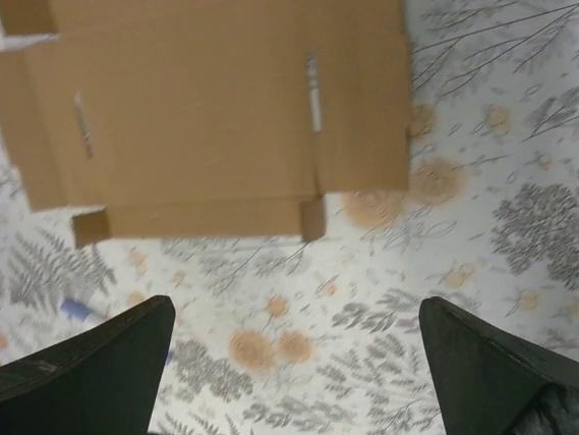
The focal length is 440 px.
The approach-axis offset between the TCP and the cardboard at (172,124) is 19.9 cm.
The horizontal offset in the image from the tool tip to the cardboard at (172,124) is 9.3 cm left.
